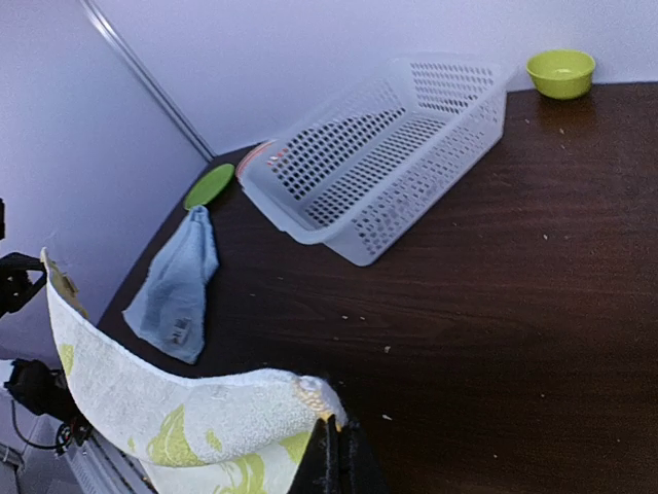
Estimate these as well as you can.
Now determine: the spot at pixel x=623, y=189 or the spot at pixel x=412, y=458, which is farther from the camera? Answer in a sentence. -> The spot at pixel x=623, y=189 is more distant.
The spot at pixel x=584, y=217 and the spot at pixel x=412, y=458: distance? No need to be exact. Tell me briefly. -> Straight line: 288 mm.
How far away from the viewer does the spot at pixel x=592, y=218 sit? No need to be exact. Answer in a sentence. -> That's 292 mm.
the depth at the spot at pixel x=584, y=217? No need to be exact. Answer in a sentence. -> I'd say 299 mm.
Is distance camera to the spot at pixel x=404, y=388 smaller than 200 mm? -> nope
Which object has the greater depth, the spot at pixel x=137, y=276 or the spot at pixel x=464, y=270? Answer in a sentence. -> The spot at pixel x=137, y=276 is farther.
